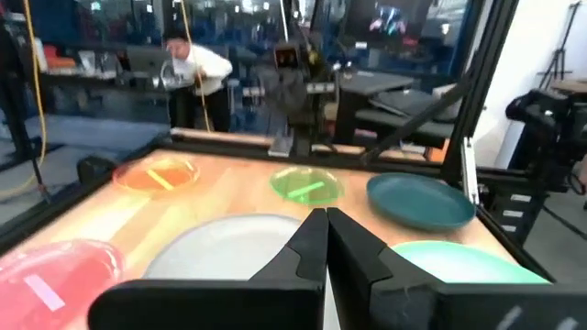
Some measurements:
> Estimate the gripper-frame move that brings the fingertips to the grey plate at x=223, y=250.
0.110 metres left, 0.188 metres down, 0.244 metres forward
> I'm trying to aim at the pink plate at x=56, y=276 — tell me the sideways and up/down shift.
0.292 metres left, 0.182 metres down
> How far ahead of the fingertips, along the approach axis, is the pink plate at x=56, y=276?
0.183 metres
